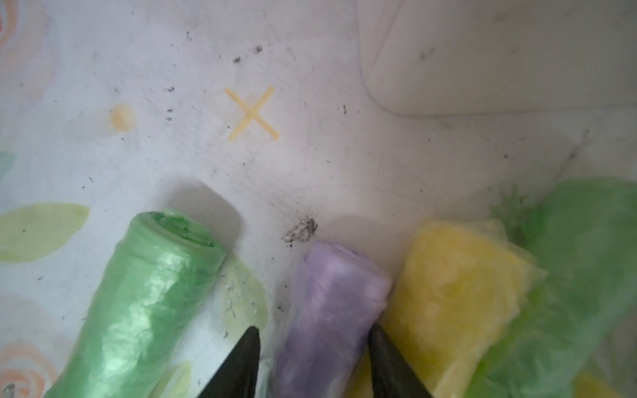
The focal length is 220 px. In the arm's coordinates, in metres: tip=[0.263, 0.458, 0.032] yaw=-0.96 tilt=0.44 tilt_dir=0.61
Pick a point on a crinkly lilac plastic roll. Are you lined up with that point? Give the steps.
Crinkly lilac plastic roll: pixel (330, 302)
Going straight down, the gripper lands at: (314, 335)
Offset right in the picture ≈ 0.006 m
Offset up in the picture ≈ 0.019 m
Picture right, in the arm's axes = (cos(yaw), sin(yaw)) = (cos(-0.96), sin(-0.96)) = (0.574, -0.819)
Picture up, in the arm's axes = (-sin(yaw), cos(yaw)) = (0.819, 0.574)
Move = offset right × picture right + offset up × picture up = 0.006 × (0.574, -0.819) + 0.019 × (0.819, 0.574) = (0.019, 0.006) m
Target = tip + move = (0.263, 0.458) + (0.019, 0.006) = (0.282, 0.464) m
Distance to move = √(0.019² + 0.006²) = 0.01992 m
Lined up (within 0.02 m)? 0.01992 < 0.02, so yes
